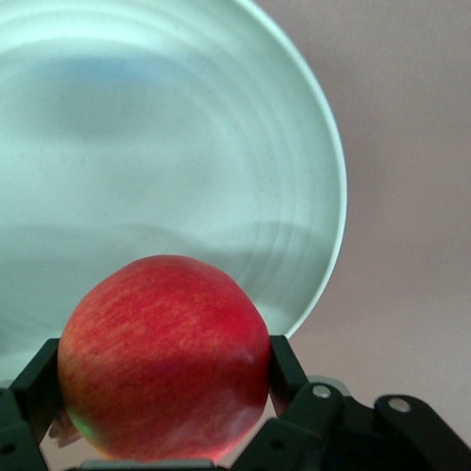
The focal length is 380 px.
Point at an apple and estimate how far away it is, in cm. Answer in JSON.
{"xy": [164, 347], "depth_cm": 11.8}
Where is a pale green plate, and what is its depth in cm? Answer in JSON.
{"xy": [64, 141], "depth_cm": 16.8}
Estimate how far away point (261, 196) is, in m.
0.183
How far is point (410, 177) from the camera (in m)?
0.188
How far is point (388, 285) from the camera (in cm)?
21.7
